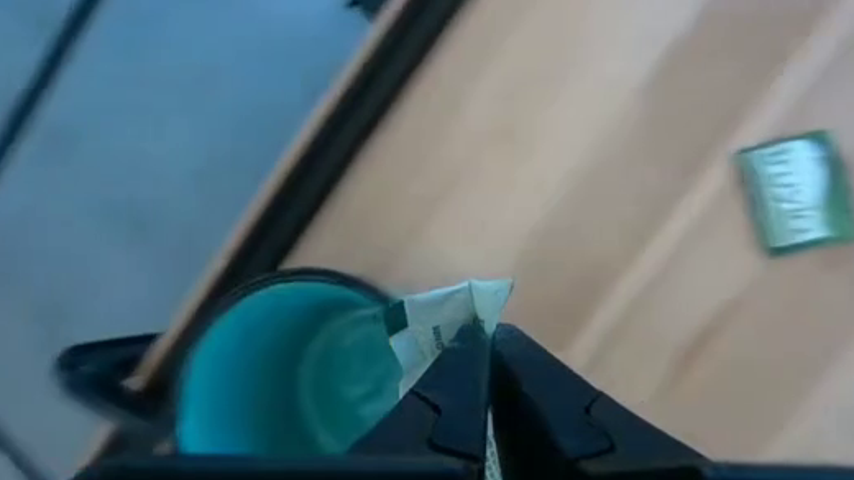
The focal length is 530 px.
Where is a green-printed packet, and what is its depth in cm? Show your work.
Position in the image: (794, 170)
Edge pixels: (784, 139), (813, 245)
Size in pixels = sqrt((813 - 784)^2 + (245 - 139)^2) = 110 px
True size: about 4.9 cm
Depth = focal length * true size / size in pixels = 530 * 4.9 / 110 = 23.6 cm
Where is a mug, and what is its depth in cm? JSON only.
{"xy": [289, 377], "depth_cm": 25.4}
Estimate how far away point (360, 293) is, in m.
0.19
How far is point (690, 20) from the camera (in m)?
0.25
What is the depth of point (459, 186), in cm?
27.1
